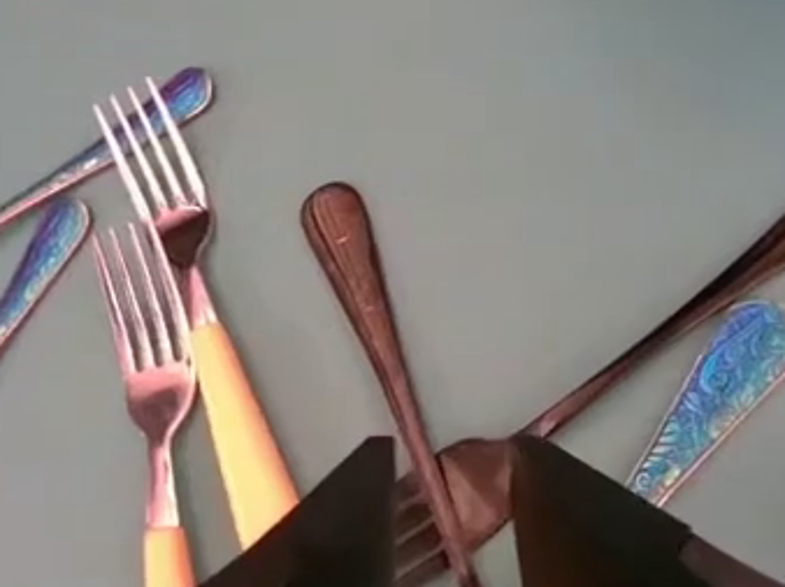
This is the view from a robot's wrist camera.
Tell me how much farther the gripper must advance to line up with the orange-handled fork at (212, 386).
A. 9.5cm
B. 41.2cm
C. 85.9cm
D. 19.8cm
A. 9.5cm
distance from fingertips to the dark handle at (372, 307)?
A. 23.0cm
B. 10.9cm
B. 10.9cm
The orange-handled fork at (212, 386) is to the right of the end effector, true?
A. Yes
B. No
B. No
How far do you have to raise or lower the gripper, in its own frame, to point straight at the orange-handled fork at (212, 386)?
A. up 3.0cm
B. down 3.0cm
B. down 3.0cm
